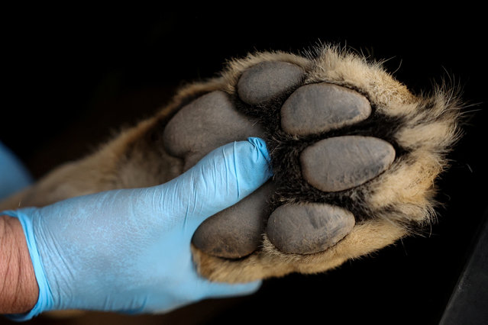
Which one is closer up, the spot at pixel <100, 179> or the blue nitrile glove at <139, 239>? the blue nitrile glove at <139, 239>
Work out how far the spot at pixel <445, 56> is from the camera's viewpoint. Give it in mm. 413 millimetres
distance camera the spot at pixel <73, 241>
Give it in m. 0.407 metres
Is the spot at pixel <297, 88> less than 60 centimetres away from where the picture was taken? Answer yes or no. yes
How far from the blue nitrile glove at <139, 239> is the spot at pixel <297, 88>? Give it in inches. 5.4 inches
